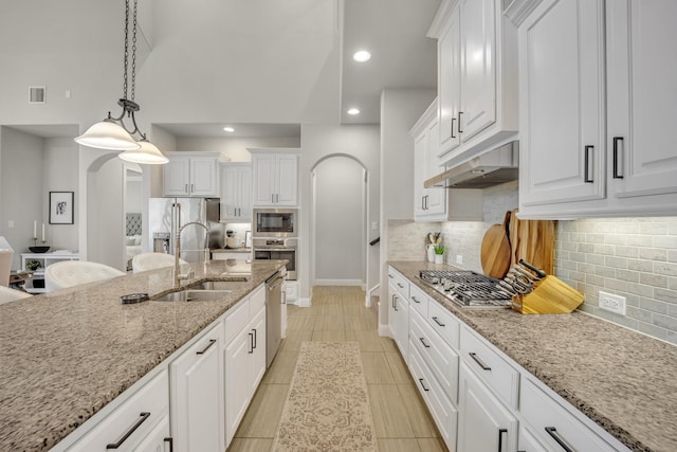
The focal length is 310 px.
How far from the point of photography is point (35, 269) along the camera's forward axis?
489 centimetres

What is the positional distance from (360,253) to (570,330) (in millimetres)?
5537

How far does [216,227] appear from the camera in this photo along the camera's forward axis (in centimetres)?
525

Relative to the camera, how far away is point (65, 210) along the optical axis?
588cm

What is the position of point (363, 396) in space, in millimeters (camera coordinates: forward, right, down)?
(2371, 188, 1290)

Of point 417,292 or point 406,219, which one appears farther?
point 406,219

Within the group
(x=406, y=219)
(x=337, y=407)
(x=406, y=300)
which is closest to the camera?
(x=337, y=407)

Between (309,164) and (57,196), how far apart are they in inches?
193

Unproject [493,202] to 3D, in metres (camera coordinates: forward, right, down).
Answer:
(2.41, 1.20, -0.18)

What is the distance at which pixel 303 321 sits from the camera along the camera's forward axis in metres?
4.25

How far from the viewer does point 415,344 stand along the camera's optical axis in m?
2.39

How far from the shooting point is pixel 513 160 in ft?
5.17

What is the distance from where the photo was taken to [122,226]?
6.28 meters

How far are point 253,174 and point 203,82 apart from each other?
4.98 ft

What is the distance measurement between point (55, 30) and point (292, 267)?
491cm

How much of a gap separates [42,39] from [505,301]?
268 inches

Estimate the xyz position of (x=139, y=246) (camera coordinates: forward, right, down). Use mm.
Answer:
(7891, -5028, 507)

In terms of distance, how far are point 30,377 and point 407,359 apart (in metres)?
2.41

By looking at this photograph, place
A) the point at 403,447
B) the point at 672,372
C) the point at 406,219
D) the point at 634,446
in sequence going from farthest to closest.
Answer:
the point at 406,219, the point at 403,447, the point at 672,372, the point at 634,446

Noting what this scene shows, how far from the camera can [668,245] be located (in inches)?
43.3

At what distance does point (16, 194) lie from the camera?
5.38 m

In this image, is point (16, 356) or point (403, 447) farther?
point (403, 447)
